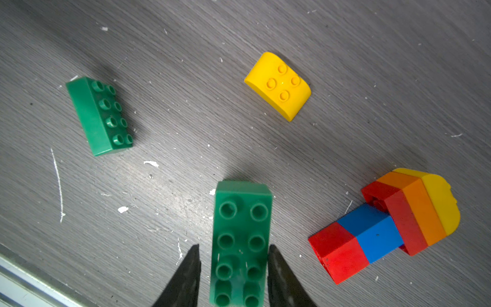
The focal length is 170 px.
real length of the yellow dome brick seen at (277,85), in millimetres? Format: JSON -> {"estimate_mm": 59}
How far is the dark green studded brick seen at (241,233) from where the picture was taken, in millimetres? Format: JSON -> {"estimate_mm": 88}
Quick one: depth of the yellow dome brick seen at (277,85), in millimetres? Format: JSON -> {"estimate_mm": 160}
